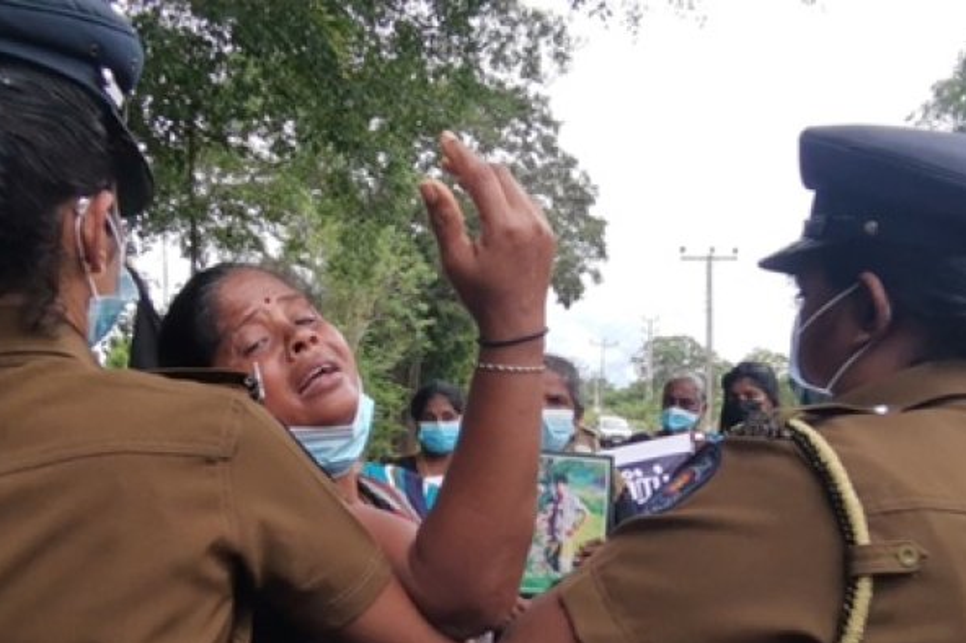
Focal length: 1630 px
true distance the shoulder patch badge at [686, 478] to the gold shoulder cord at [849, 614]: 0.18 m
